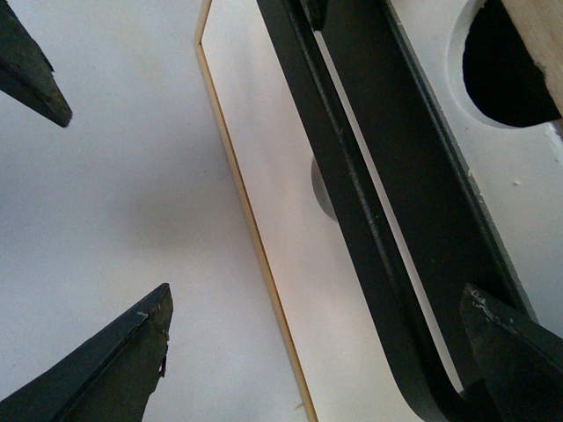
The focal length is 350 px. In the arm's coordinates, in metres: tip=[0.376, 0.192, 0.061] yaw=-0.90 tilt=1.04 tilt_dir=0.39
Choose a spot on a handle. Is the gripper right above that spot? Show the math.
Handle: pixel (360, 229)
Where the gripper would land: (195, 340)
Offset right in the picture ≈ 0.006 m
Offset up in the picture ≈ 0.013 m
Picture right, in the arm's axes = (cos(yaw), sin(yaw)) = (cos(-0.90), sin(-0.90)) = (0.622, -0.783)
Picture up, in the arm's axes = (-sin(yaw), cos(yaw)) = (0.783, 0.622)
Move = offset right * picture right + offset up * picture up = 0.006 * (0.622, -0.783) + 0.013 * (0.783, 0.622) = (0.014, 0.003) m
New position = tip + move = (0.376, 0.192) + (0.014, 0.003) = (0.390, 0.195) m
Distance to move = sqrt(0.014^2 + 0.003^2) = 0.014 m
Lined up (within 0.02 m)? 0.014 < 0.02, so yes
